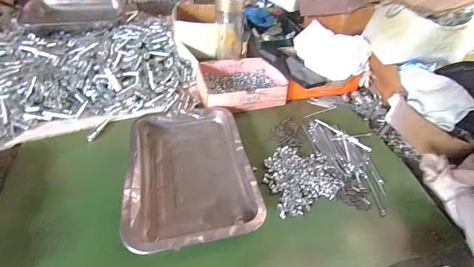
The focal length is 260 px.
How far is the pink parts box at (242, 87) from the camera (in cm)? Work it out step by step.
Edges: (197, 87), (288, 80)
Physical size ≈ 20.2 cm
Apparent size = √((288 - 197)² + (87 - 80)²) = 91 px
Depth = focal length · physical size / apparent size = 260 · 20.2 / 91 = 57.7 cm
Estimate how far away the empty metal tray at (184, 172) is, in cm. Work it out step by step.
Edges: (121, 206), (266, 207)
Physical size ≈ 23.3 cm
Apparent size = √((266 - 121)² + (207 - 206)²) = 145 px
Depth = focal length · physical size / apparent size = 260 · 23.3 / 145 = 41.8 cm
